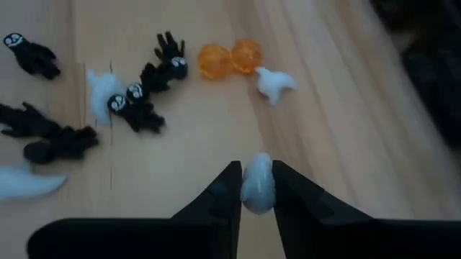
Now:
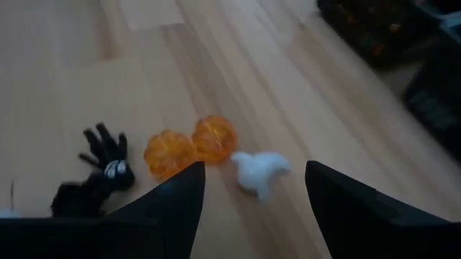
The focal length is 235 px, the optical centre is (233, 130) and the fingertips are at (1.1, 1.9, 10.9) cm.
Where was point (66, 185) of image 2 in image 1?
[150, 65]
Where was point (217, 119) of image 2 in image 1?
[251, 43]
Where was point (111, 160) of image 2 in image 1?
[174, 56]
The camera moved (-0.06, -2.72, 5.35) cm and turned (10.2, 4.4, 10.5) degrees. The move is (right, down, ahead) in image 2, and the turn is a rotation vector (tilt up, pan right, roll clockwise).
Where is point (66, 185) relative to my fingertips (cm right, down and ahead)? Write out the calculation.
Match in image 1: (150, 65)
Lens distortion: small
With the camera's turn undone = (150, 65) rotated by (-10.2, -4.4, -10.5) degrees = (125, 125)
Parallax in y = 125 − 185 = -60 px
Pixels from centre = 125 − 130 = -5 px
Depth = (focal length × move down − pixels from centre × move ahead) ÷ parallax = (235 × (-2.72) − (-5) × 5.35) ÷ (-60) = (-639.2 − (-26.75)) ÷ (-60) = -612.45 ÷ (-60) = 10.2 cm
Right of the camera = (x − centre x) × depth ÷ focal length = (66 − 233) × 10.2 ÷ 235 = -7.2 cm
Down from the camera = (y − centre y) × depth ÷ focal length = (185 − 130) × 10.2 ÷ 235 = 2.4 cm
From the fingertips = (right, down, depth) − fingertips = (-7.2, 2.4, 10.2) − (1.1, 1.9, 10.9) = (-8.3, 0.5, -0.7) cm
If I closed now, would that point be between the fingertips? no
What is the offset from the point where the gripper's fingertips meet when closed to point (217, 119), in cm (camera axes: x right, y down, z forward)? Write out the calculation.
Match in image 1: (251, 43)
Lens distortion: small
With the camera's turn undone = (251, 43) rotated by (-10.2, -4.4, -10.5) degrees = (221, 88)
Parallax in y = 88 − 119 = -31 px
Pixels from centre = 88 − 130 = -42 px
Depth = (focal length × move down − pixels from centre × move ahead) ÷ parallax = (235 × (-2.72) − (-42) × 5.35) ÷ (-31) = (-639.2 − (-224.7)) ÷ (-31) = -414.5 ÷ (-31) = 13.4 cm
Right of the camera = (x − centre x) × depth ÷ focal length = (217 − 233) × 13.4 ÷ 235 = -0.9 cm
Down from the camera = (y − centre y) × depth ÷ focal length = (119 − 130) × 13.4 ÷ 235 = -0.6 cm
From the fingertips = (right, down, depth) − fingertips = (-0.9, -0.6, 13.4) − (1.1, 1.9, 10.9) = (-2.0, -2.5, 2.5) cm
If I closed now, would that point be between the fingertips? no
